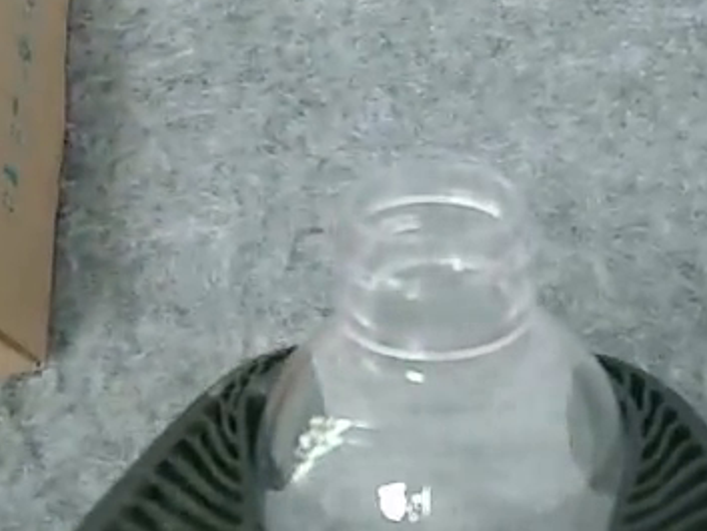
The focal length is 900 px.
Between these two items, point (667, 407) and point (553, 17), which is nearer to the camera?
point (667, 407)

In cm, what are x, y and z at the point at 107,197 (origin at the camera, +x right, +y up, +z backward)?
(-7.6, 2.2, -29.8)

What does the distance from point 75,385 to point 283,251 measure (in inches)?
2.68

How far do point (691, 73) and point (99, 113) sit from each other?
19.5cm

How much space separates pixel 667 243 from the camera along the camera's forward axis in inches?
9.67

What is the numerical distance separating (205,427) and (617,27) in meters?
0.223

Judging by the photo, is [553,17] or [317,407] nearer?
[317,407]

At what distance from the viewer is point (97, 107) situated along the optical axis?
31.7 cm

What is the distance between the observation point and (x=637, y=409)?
4.55 inches

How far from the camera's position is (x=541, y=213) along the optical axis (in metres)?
0.260

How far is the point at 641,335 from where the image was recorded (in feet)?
0.773

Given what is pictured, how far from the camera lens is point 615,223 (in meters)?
0.252

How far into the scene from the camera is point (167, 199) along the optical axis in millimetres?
293

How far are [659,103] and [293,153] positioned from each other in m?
0.116

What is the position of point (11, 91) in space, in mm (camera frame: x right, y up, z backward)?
(-99, 51, -282)

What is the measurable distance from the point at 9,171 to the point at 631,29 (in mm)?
193

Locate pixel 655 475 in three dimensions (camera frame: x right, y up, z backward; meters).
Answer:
(0.035, -0.025, -0.103)

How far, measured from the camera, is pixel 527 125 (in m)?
0.275

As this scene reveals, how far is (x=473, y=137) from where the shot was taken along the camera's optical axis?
0.278 meters

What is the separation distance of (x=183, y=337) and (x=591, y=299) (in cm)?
11.7
